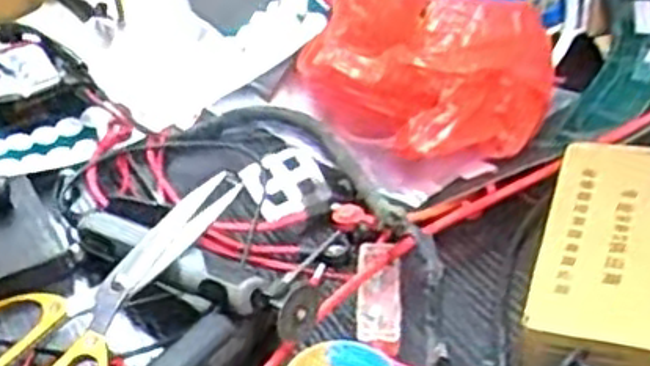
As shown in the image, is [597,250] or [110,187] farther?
[110,187]

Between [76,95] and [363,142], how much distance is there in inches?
7.46

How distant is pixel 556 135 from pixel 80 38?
1.119 feet

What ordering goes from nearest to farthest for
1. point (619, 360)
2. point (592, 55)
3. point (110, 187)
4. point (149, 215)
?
point (619, 360)
point (149, 215)
point (110, 187)
point (592, 55)

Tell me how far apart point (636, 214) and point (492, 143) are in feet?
0.317

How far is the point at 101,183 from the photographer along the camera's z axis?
2.021ft

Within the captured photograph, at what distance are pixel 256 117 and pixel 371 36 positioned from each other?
8.9cm

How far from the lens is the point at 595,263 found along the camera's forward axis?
487 mm

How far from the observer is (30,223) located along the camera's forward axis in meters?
0.562

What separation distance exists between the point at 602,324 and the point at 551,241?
0.061m

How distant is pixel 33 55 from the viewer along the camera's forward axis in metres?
0.638

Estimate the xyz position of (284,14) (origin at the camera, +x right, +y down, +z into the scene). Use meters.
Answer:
(-0.027, -0.111, 0.649)

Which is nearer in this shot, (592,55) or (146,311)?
(146,311)

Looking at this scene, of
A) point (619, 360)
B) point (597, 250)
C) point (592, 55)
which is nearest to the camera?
point (619, 360)

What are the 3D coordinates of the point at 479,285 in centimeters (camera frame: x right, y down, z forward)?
(8.4, 5.6, 53.8)

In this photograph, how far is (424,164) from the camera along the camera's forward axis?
1.854 feet

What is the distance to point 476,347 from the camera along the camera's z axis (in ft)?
1.627

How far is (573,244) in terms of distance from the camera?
19.66 inches

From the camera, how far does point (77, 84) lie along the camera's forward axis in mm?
622

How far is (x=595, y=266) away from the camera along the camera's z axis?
0.485 metres

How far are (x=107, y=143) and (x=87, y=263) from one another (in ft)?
0.374

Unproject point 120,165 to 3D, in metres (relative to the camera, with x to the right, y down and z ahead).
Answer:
(-0.132, -0.011, 0.618)

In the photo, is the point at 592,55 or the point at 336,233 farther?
the point at 592,55
